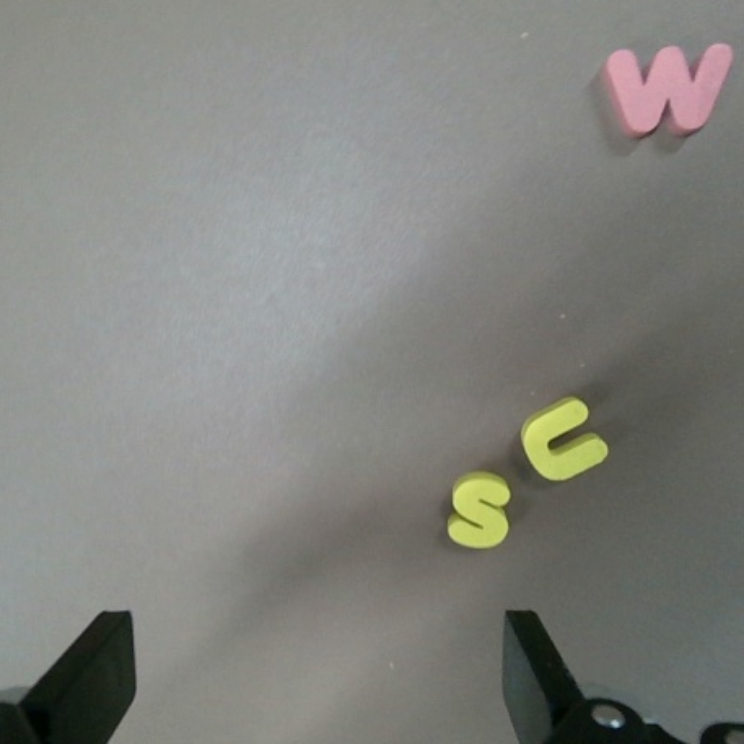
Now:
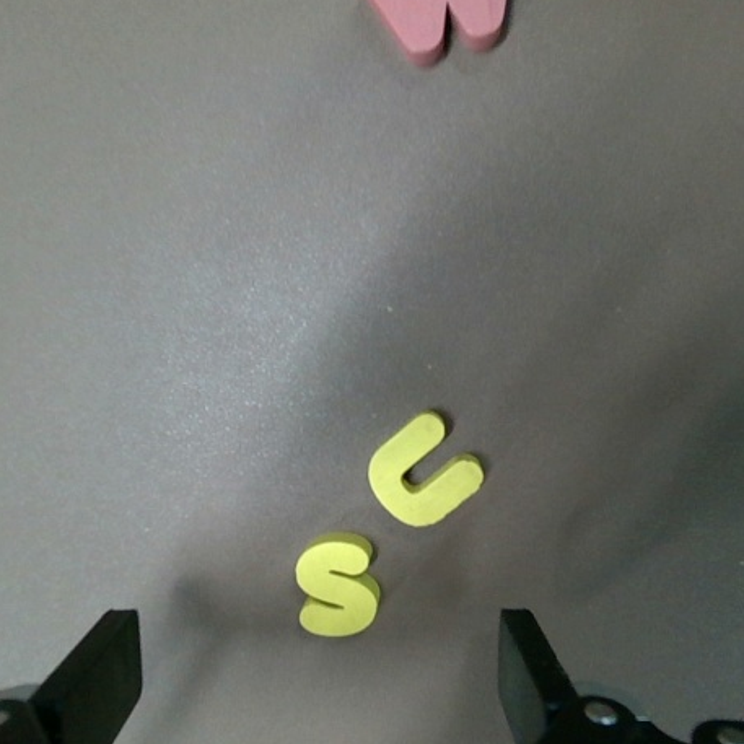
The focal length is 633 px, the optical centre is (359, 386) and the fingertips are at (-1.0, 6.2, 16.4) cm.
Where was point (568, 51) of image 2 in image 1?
out of view
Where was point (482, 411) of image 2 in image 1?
[617, 406]
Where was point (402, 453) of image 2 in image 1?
[552, 425]
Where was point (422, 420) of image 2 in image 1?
[572, 404]
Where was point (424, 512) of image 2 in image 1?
[558, 470]
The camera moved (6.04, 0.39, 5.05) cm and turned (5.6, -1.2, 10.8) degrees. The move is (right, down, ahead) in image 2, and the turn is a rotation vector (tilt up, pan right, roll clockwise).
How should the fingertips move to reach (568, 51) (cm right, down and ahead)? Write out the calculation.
Same point in image 1: out of view, so can't triangulate
Estimated depth ≈ 14.8 cm
Right of the camera = (x - centre x) × depth / focal length = (568 - 359) × 14.8 / 633 = 4.9 cm
Down from the camera = (y - centre y) × depth / focal length = (51 - 386) × 14.8 / 633 = -7.8 cm
Offset = (right, down, depth) - fingertips = (4.9, -7.8, 14.8) - (-1.0, 6.2, 16.4) = (5.9, -14.0, -1.6) cm
Would closing now pinch that exact spot? no
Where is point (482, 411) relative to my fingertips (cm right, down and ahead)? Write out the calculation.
Same point in image 1: (617, 406)
Lens distortion: small
Without the rotation = (617, 406) rotated by (-5.6, 1.2, -10.8) degrees = (639, 418)
Shift in x = 639 - 482 = 157 px
Pixels from centre = 639 - 359 = 280 px
Depth = (focal length × move right - pixels from centre × move ahead) / shift = (633 × 6.04 - 280 × 5.05) / 157 = (3823.32 - 1414) / 157 = 2409.32 / 157 = 15.3 cm
Right of the camera = (x - centre x) × depth / focal length = (482 - 359) × 15.3 / 633 = 3.0 cm
Down from the camera = (y - centre y) × depth / focal length = (411 - 386) × 15.3 / 633 = 0.6 cm
Offset = (right, down, depth) - fingertips = (3.0, 0.6, 15.3) - (-1.0, 6.2, 16.4) = (4.0, -5.6, -1.1) cm
Would closing now pinch that exact spot? no
